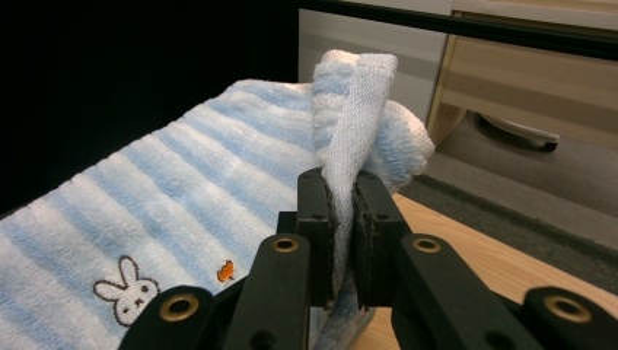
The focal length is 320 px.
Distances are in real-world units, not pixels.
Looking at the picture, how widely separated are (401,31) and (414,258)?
136.5 centimetres

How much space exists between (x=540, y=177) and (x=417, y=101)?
0.644 metres

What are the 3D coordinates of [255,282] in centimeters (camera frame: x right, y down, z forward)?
(-0.9, 1.9, 5.7)

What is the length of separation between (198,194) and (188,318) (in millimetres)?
113

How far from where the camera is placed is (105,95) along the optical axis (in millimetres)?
1010

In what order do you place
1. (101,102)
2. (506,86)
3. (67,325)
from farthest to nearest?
1. (506,86)
2. (101,102)
3. (67,325)

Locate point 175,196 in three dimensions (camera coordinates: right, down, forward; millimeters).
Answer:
(-65, 10, 154)

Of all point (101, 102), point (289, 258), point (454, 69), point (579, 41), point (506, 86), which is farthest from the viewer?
point (454, 69)

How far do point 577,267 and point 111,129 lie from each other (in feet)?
5.383

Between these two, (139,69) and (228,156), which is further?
(139,69)

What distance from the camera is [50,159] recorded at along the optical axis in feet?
3.182

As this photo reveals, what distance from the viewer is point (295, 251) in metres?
0.066

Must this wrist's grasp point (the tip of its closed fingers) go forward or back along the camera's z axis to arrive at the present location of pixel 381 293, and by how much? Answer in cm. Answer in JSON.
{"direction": "back", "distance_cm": 3.3}

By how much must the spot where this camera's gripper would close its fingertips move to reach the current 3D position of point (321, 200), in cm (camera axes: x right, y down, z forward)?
(-0.5, 0.0, -2.6)

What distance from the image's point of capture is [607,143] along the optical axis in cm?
103.6

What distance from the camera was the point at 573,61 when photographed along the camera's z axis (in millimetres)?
987

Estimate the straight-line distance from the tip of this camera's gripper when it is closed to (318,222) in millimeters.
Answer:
37

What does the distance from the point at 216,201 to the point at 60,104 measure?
1.051m

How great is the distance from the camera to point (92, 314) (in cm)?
11.2

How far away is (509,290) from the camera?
349mm

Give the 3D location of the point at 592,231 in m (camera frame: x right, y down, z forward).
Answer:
(1.039, 0.207, 1.151)

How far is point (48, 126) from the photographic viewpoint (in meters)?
0.924

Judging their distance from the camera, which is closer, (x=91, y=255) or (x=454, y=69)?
(x=91, y=255)

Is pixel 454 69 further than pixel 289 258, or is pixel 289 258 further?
pixel 454 69

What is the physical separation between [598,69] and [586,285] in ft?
3.108

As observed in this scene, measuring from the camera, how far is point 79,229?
4.98 inches

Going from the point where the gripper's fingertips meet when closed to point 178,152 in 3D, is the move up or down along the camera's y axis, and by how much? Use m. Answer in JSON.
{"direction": "up", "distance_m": 0.018}
